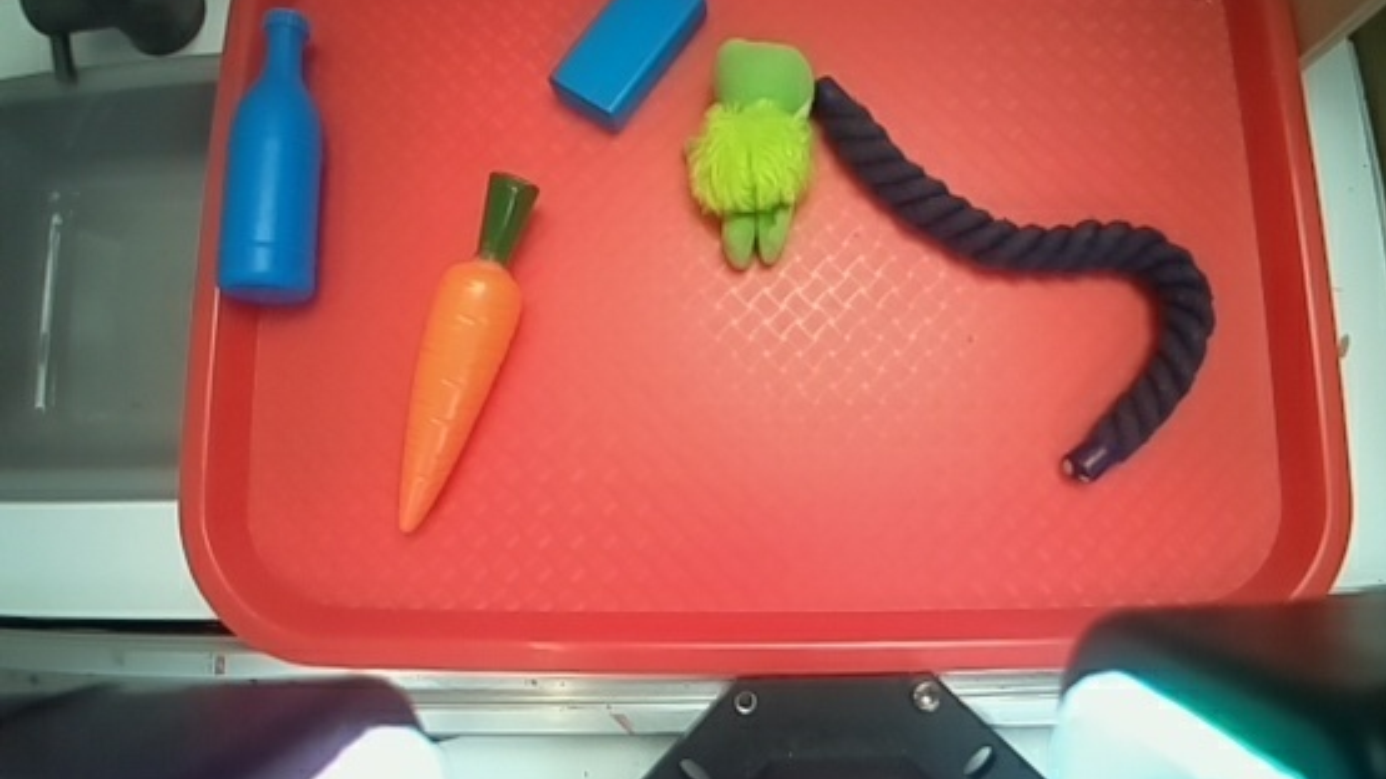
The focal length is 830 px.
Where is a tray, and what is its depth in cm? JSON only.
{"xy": [750, 605], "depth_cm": 29.9}
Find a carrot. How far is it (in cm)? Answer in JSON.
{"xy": [460, 360], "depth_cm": 28.9}
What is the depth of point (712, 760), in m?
0.270
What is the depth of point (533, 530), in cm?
30.0
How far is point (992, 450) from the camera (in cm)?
30.7
